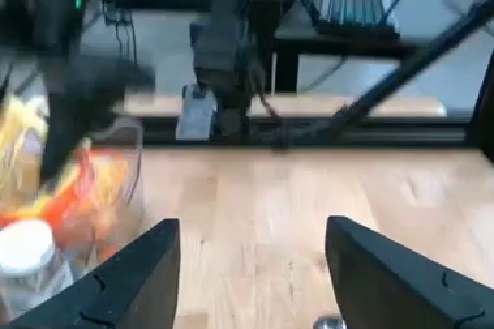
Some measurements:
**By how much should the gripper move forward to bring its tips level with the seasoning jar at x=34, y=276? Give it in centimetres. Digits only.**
17.0

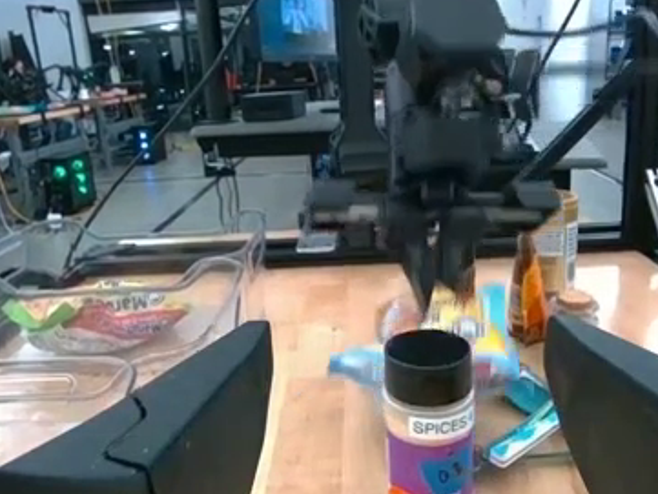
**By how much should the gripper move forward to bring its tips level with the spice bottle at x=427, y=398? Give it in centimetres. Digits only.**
14.8

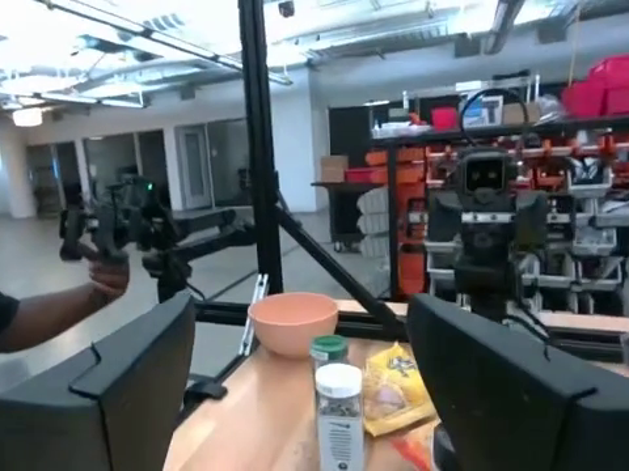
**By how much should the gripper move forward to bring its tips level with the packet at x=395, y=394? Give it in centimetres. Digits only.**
29.2

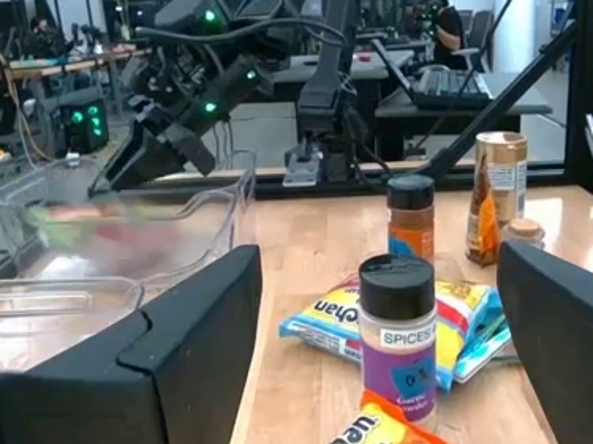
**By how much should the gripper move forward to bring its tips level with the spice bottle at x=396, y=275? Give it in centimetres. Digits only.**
15.8

